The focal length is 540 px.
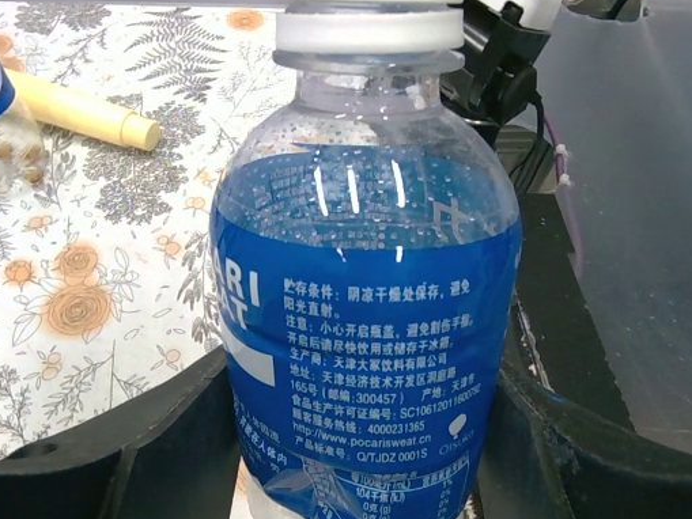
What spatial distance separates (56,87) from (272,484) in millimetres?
450

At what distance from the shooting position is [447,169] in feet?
0.282

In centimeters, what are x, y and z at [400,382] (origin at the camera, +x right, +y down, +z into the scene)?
(0.9, 2.0, 8.7)

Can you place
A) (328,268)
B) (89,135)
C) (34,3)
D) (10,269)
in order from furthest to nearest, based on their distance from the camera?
(34,3) > (89,135) > (10,269) > (328,268)

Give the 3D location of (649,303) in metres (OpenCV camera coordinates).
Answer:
(0.242, 0.035, 0.414)

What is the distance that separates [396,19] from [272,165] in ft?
0.095

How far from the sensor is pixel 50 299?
375 millimetres

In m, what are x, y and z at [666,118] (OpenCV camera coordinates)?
(0.335, -0.147, 0.550)

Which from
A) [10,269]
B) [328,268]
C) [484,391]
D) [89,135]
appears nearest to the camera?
[328,268]

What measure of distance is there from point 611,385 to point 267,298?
35.9 centimetres

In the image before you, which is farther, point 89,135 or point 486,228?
point 89,135

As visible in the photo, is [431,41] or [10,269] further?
[10,269]

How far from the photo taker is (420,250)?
79mm

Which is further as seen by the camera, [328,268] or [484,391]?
[484,391]

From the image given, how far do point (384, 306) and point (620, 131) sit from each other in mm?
544

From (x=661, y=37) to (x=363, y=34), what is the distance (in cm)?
71.4

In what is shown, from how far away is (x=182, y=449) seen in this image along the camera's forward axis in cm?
9.4

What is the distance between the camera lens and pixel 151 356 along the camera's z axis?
356 mm

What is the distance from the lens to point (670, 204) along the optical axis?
1.572 feet

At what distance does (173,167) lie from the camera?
45.5cm

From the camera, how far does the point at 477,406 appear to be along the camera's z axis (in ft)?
0.328

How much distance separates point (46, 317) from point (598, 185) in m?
0.466

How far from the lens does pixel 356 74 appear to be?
84mm
